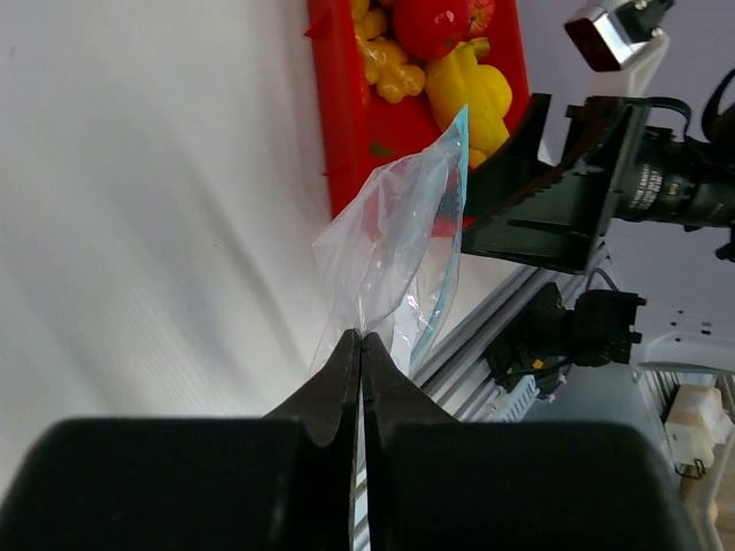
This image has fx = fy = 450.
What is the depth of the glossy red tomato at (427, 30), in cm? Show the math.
Real size ≈ 7.8 cm
Edges: (394, 30), (466, 30)
Size in the image = 466 - 394 = 72 px
Distance from the camera = focal length × real size / size in the image = 450 × 7.8 / 72 = 48.8 cm
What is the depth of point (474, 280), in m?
0.584
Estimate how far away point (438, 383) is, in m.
0.522
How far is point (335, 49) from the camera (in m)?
0.421
